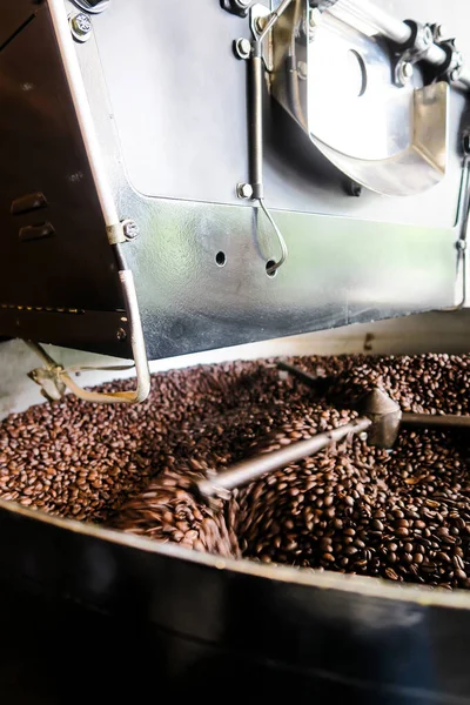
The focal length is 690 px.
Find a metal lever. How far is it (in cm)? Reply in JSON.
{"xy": [273, 461], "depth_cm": 73.9}
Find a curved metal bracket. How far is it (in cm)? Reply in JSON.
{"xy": [64, 380], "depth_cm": 86.7}
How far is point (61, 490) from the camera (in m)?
0.815
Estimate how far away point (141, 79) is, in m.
0.660
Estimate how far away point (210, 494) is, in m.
0.686
